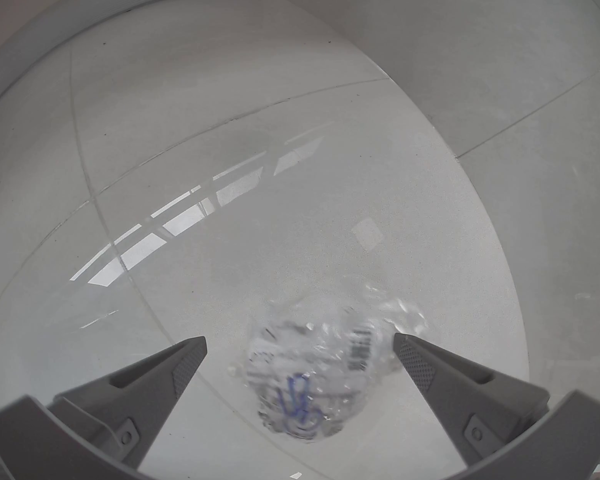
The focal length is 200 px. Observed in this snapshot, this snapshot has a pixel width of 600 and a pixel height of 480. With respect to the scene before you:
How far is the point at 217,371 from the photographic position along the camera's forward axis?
0.425 ft

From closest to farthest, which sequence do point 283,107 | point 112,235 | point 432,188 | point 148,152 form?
1. point 112,235
2. point 148,152
3. point 283,107
4. point 432,188

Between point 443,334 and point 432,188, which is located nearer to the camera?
point 443,334

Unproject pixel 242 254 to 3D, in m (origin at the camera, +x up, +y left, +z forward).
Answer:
(-0.011, 0.045, 0.154)

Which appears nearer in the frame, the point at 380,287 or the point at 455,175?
the point at 380,287

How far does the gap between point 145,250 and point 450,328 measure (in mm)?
345

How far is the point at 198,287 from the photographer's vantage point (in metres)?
0.139

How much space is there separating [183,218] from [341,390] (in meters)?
0.204

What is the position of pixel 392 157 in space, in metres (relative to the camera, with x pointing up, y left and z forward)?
(0.106, -0.120, 0.232)

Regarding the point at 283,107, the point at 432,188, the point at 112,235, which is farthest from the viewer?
the point at 432,188

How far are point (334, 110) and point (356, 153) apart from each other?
0.213ft

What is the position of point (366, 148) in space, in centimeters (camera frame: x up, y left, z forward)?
(10.9, -8.1, 22.0)

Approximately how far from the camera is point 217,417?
12.0 centimetres

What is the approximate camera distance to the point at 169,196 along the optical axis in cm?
14.4

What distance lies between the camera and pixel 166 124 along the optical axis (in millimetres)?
154

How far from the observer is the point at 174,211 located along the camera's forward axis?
0.144m

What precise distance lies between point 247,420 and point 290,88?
13.60 inches

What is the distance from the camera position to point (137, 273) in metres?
0.125

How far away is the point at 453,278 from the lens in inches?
8.92

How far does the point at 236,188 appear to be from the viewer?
0.163m

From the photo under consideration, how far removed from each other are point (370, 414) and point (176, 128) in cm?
34.4

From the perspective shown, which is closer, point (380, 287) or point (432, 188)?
point (380, 287)

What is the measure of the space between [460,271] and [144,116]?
428 mm
